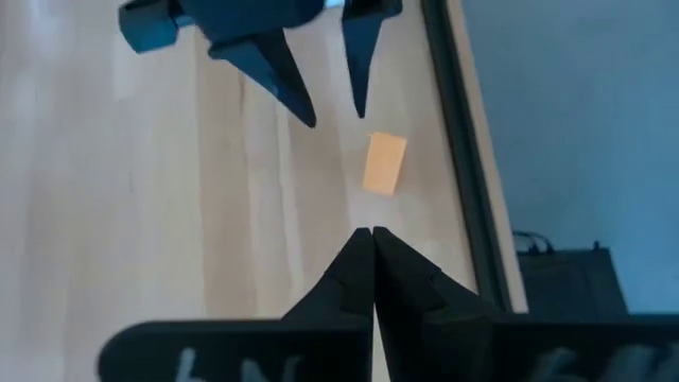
To grasp the orange block, the jaws have to slide right.
The remaining forward travel before the fingers are even with the orange block is 211 millimetres.
